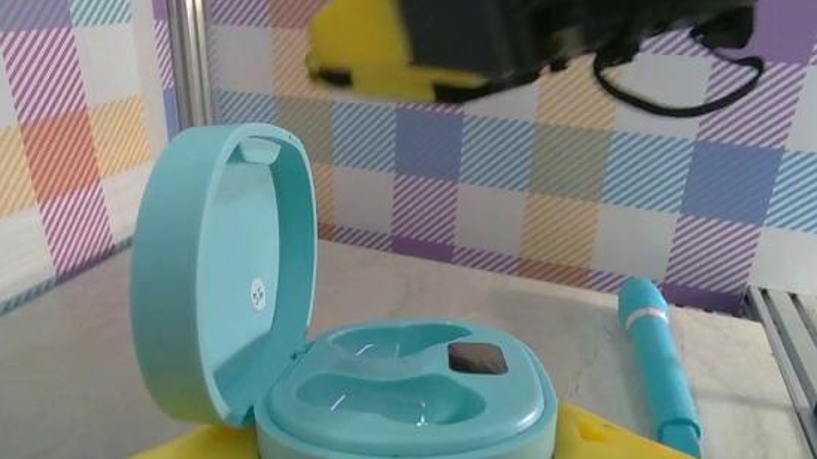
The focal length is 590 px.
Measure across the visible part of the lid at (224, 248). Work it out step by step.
Physical span: about 3.6 cm
Endpoints: (214, 422), (232, 125)
Span in the image = sqrt((232 - 214)^2 + (422 - 125)^2) = 298 px
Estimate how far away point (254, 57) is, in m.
0.784
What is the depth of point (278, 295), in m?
0.110
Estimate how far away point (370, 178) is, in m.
0.791
